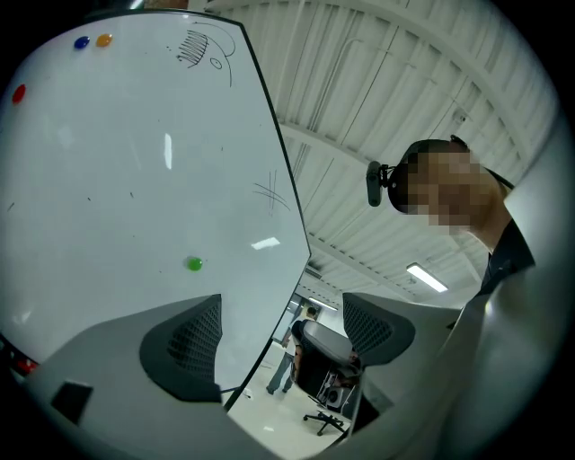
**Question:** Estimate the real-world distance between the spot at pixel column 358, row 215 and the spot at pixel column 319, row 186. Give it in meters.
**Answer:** 0.73 m

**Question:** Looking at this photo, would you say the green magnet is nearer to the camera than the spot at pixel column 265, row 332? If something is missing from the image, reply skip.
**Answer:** Yep

